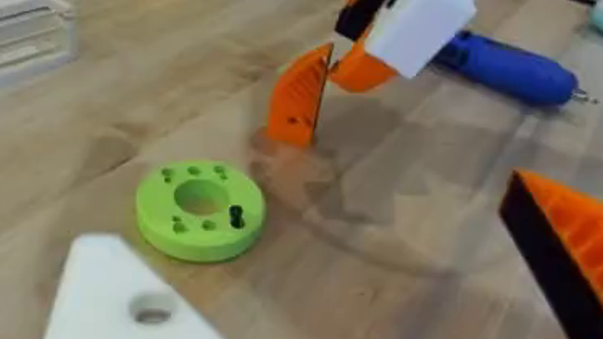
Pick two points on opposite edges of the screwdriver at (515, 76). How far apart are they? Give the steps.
True size ≈ 4.7 cm
Endpoints: (509, 96), (525, 50)
Size in pixels = √((525 - 509)² + (96 - 50)²) = 49 px
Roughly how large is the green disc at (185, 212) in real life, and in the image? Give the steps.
True size ≈ 8.5 cm
Endpoints: (137, 212), (265, 212)
Size in pixels = 265 - 137 = 128 px
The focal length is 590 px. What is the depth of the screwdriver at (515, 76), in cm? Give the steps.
Depth = focal length · true size / size in pixels = 590 · 4.7 / 49 = 56.6 cm
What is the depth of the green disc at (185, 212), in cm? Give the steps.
Depth = focal length · true size / size in pixels = 590 · 8.5 / 128 = 39.2 cm
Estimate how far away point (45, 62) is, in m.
0.55
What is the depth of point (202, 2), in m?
0.71
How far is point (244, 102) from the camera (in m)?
0.54
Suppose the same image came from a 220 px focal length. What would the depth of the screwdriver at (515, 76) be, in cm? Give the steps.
Depth = focal length · true size / size in pixels = 220 · 4.7 / 49 = 21.1 cm
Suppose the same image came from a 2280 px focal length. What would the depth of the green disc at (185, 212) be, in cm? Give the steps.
Depth = focal length · true size / size in pixels = 2280 · 8.5 / 128 = 151.4 cm
